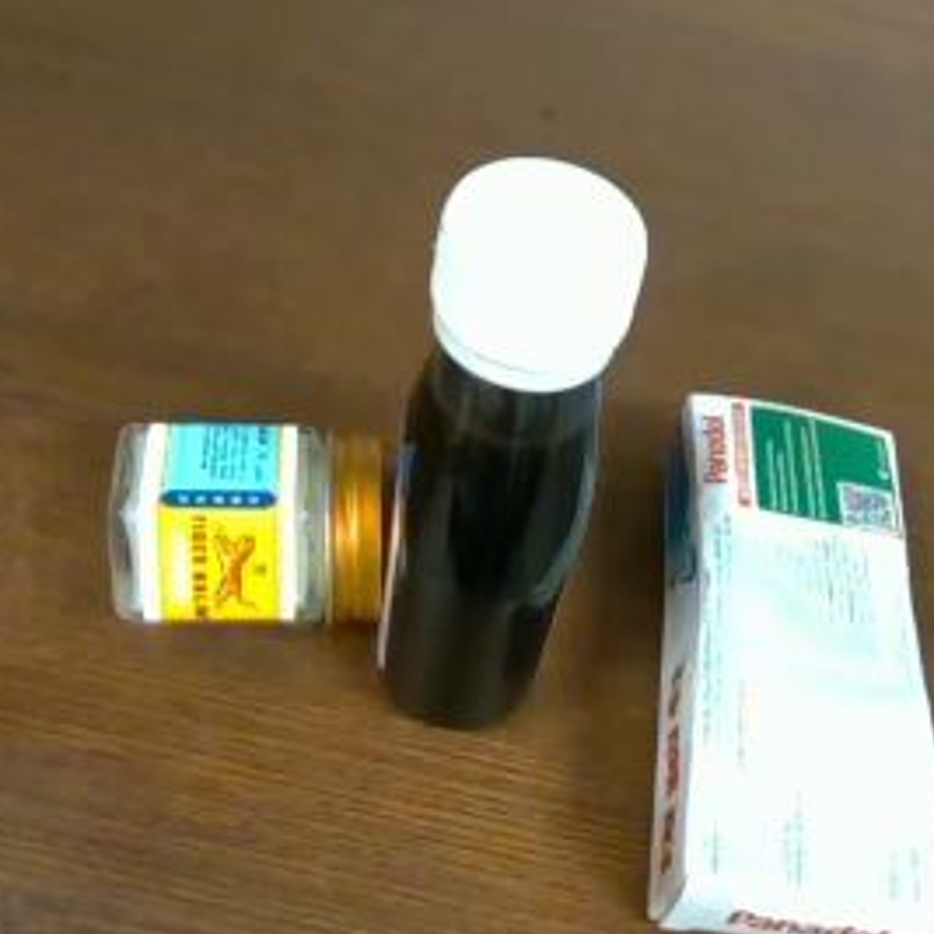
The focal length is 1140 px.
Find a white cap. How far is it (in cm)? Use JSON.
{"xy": [540, 250], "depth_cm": 16.0}
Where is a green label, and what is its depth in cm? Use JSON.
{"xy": [827, 480], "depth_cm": 25.6}
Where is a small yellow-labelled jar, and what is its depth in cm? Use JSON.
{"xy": [243, 498], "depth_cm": 21.1}
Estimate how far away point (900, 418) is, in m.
0.318
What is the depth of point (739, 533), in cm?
24.2
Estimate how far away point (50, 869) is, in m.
0.204
